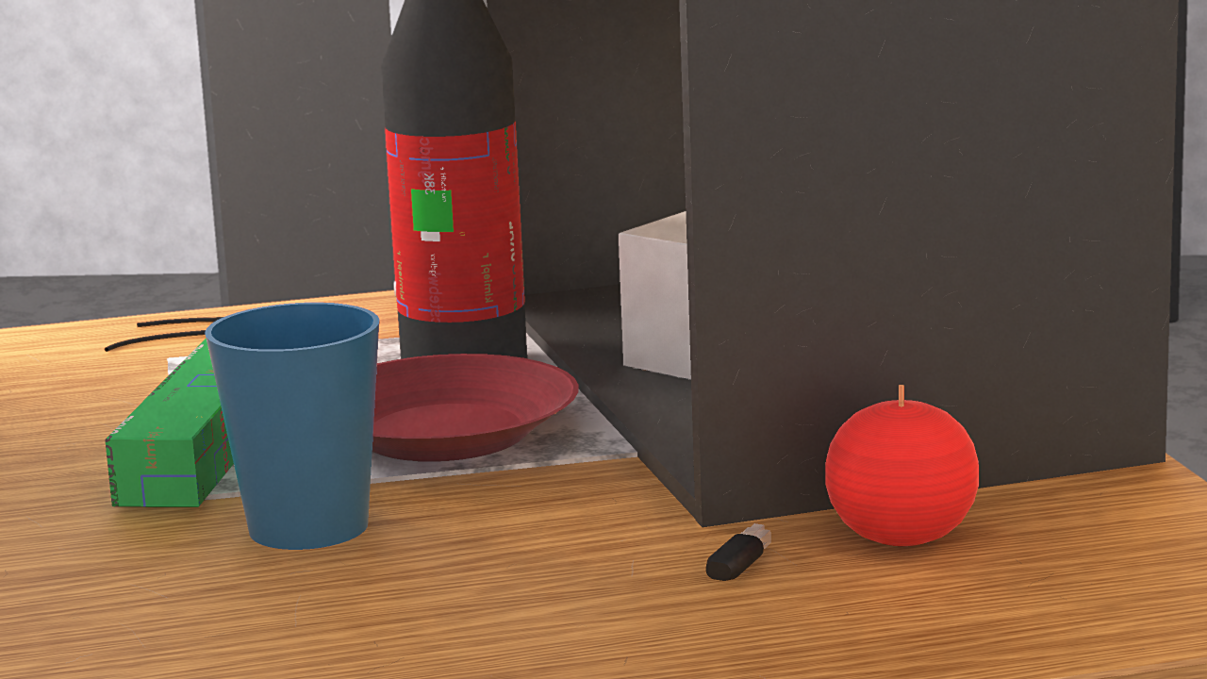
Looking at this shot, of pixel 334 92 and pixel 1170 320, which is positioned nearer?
pixel 334 92

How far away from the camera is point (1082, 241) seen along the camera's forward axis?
1200 millimetres

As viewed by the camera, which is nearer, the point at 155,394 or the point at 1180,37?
the point at 155,394

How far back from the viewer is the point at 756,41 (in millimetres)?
1125

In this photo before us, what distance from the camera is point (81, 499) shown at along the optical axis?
1.260 metres

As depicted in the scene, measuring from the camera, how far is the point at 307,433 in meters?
1.154

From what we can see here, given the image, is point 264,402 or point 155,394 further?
point 155,394

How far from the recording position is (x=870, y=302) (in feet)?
3.862

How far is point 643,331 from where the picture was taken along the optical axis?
4.571ft

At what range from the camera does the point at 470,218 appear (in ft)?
4.535

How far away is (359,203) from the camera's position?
290.2 centimetres

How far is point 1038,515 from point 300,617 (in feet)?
1.197

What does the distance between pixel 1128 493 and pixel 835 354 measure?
6.58 inches

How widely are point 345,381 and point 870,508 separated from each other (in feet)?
0.845

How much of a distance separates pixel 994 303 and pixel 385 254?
1793 millimetres

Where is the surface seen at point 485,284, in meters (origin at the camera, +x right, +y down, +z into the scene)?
(-0.069, -0.032, 1.396)

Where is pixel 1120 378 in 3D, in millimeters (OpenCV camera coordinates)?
(264, 20, 1227)
